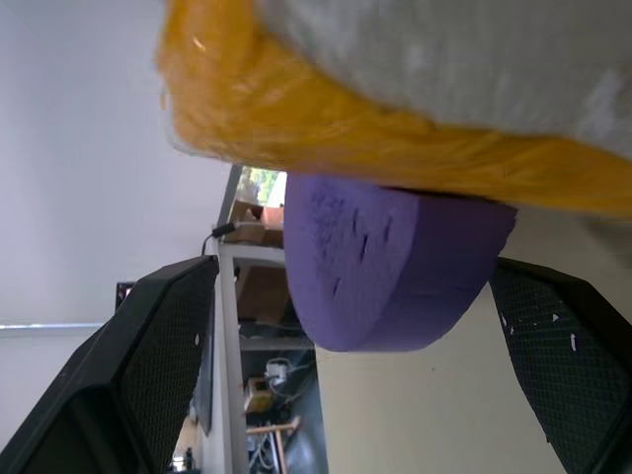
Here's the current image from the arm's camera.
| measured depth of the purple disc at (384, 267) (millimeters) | 80 |
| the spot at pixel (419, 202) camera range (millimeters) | 70 |
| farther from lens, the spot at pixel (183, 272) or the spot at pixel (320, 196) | spot at pixel (320, 196) |
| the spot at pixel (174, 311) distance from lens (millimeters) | 74 |
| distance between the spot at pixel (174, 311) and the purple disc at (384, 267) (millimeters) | 42 |
